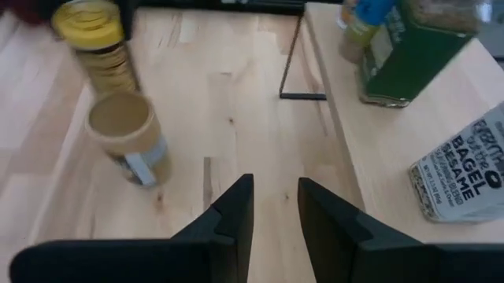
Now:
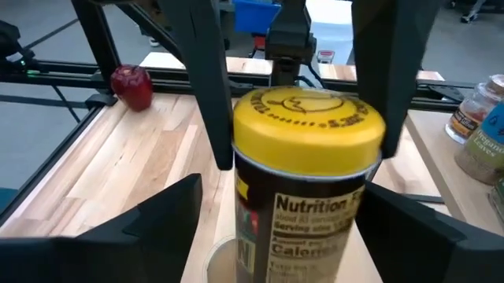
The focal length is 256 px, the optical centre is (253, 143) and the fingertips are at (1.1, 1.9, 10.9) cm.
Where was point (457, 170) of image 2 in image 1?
[338, 57]
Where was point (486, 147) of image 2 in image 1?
[357, 28]
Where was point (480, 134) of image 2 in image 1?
[354, 16]
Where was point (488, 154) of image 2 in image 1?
[358, 34]
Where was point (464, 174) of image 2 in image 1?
[342, 58]
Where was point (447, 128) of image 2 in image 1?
[338, 18]
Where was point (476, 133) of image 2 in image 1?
[352, 17]
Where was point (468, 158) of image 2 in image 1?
[345, 43]
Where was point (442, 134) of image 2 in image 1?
[334, 26]
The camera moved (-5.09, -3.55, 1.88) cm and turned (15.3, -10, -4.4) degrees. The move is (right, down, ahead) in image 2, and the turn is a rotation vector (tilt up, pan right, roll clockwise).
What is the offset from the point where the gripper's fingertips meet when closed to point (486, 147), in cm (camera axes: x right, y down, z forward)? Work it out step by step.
Same point in image 1: (357, 28)
Lens distortion: small
With the camera's turn undone = (357, 28) rotated by (-15.3, 10, 4.4) degrees = (409, 106)
Disparity in x = 409 − 486 = -77 px
Pixels from centre = 409 − 253 = 156 px
Depth = (focal length × move right − pixels from centre × move ahead) / disparity = (256 × (-5.09) − 156 × 1.88) / (-77) = (-1303.04 − 293.28) / (-77) = -1596.32 / (-77) = 20.7 cm
Right of the camera ≈ 19.0 cm
Down from the camera ≈ 0.3 cm
From the fingertips = (right, down, depth) − fingertips = (19.0, 0.3, 20.7) − (1.1, 1.9, 10.9) = (17.9, -1.6, 9.8) cm
Is that point where the fingertips would close? no
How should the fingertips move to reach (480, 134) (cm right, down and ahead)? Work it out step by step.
Same point in image 1: (354, 16)
Lens distortion: small
With the camera's turn undone = (354, 16) rotated by (-15.3, 10, 4.4) degrees = (405, 95)
Disparity in x = 405 − 480 = -75 px
Pixels from centre = 405 − 253 = 152 px
Depth = (focal length × move right − pixels from centre × move ahead) / disparity = (256 × (-5.09) − 152 × 1.88) / (-75) = (-1303.04 − 285.76) / (-75) = -1588.8 / (-75) = 21.2 cm
Right of the camera ≈ 19.0 cm
Down from the camera ≈ -0.8 cm
From the fingertips = (right, down, depth) − fingertips = (19.0, -0.8, 21.2) − (1.1, 1.9, 10.9) = (17.9, -2.7, 10.3) cm
Is that point where the fingertips would close? no
